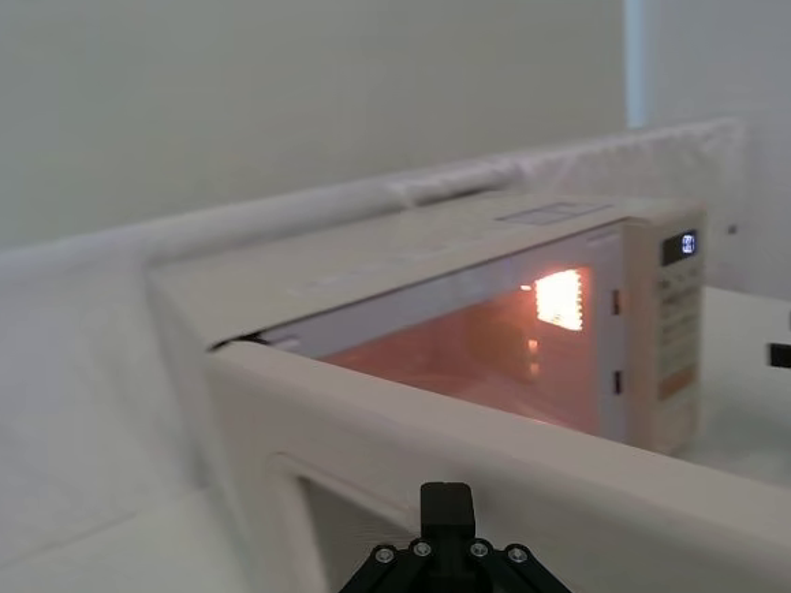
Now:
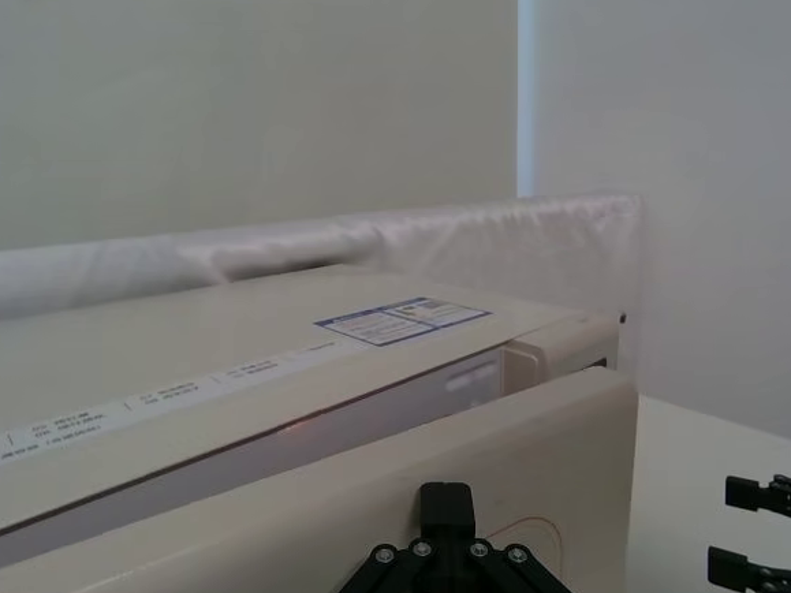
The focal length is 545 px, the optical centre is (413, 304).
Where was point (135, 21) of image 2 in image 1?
[334, 26]
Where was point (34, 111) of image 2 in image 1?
[280, 101]
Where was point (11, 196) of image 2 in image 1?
[270, 160]
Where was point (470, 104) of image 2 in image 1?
[582, 49]
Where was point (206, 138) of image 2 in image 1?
[383, 106]
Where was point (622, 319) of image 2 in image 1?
[731, 230]
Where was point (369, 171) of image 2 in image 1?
[500, 118]
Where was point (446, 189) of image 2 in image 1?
[563, 127]
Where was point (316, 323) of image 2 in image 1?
[495, 219]
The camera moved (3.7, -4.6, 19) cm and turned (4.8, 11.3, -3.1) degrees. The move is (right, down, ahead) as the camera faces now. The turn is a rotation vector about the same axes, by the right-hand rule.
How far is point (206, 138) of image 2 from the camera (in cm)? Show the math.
In image 1: (383, 106)
Lens distortion: small
Corrected for the turn = (383, 106) rotated by (-4.8, -11.3, 3.1) degrees = (285, 147)
Parallax in x = 285 - 206 = 79 px
Pixels from centre = 285 - 413 = -128 px
Depth = (focal length * move right - pixels from centre * move ahead) / parallax = (545 * 3.7 - (-128) * 19) / 79 = (2016.5 - (-2432)) / 79 = 4448.5 / 79 = 56.3 cm
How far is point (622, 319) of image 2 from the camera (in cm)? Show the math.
In image 1: (731, 230)
Lens distortion: small
Corrected for the turn = (731, 230) rotated by (-4.8, -11.3, 3.1) degrees = (601, 294)
Parallax in y = 294 - 319 = -25 px
Pixels from centre = 294 - 304 = -10 px
Depth = (focal length * move down - pixels from centre * move ahead) / parallax = (545 * (-4.6) - (-10) * 19) / (-25) = (-2507 - (-190)) / (-25) = -2317 / (-25) = 92.7 cm
